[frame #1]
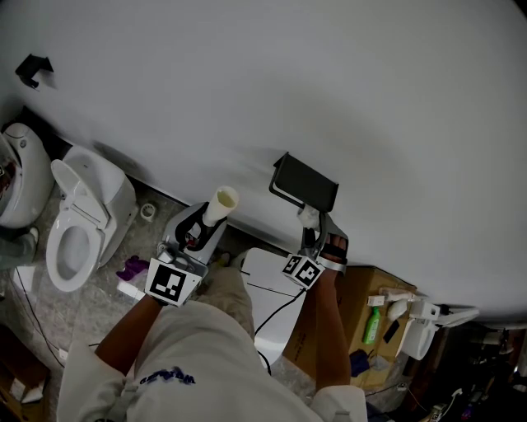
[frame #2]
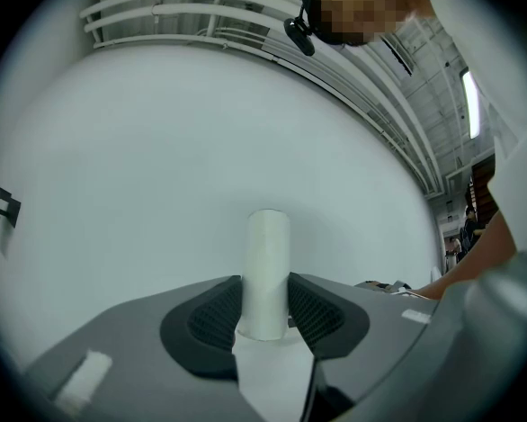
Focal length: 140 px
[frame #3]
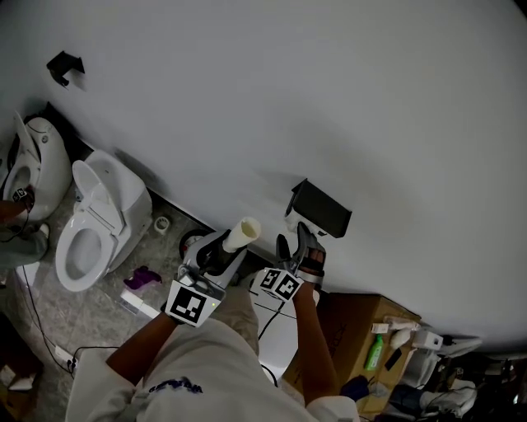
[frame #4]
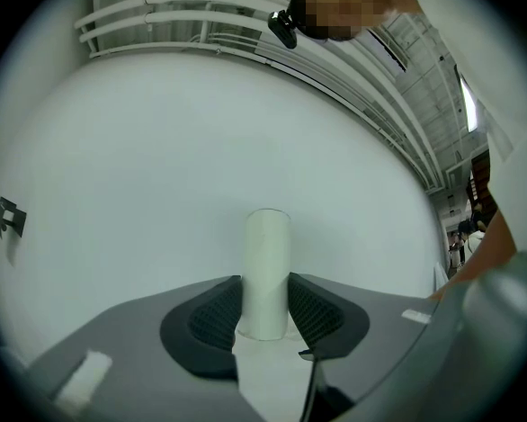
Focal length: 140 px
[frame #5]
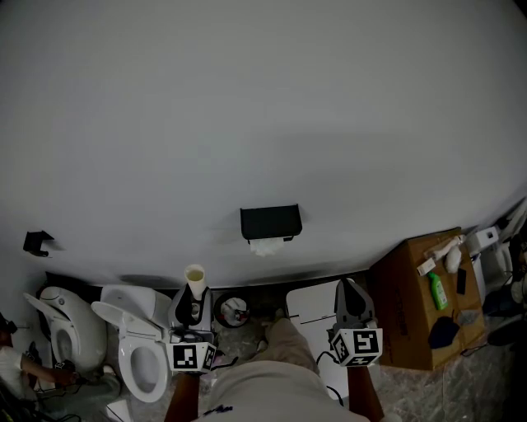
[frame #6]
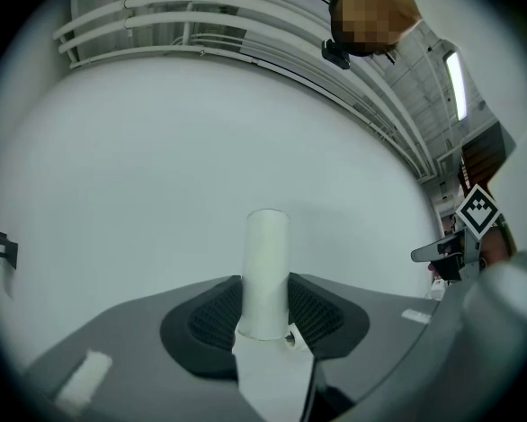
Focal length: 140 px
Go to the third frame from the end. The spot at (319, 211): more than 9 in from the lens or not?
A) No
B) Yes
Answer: B)
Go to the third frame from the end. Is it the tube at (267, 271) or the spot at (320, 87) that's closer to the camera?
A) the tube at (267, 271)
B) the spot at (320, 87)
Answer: A)
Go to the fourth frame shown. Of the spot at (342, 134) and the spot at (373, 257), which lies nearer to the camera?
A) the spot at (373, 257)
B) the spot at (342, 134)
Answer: A)
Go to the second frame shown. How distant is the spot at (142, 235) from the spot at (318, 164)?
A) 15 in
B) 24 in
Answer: B)
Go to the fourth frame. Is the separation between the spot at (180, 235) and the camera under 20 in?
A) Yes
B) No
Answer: A)
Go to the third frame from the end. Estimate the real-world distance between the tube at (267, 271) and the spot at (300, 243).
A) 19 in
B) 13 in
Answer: B)
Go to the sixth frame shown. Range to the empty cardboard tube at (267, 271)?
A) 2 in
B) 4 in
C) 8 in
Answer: B)
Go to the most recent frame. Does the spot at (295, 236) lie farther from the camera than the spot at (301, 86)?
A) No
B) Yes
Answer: A)
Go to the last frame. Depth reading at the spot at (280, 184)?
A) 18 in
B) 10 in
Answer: A)
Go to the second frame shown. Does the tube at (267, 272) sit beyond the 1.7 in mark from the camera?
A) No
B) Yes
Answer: B)
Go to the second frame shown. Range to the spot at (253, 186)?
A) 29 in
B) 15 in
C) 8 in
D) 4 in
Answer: B)
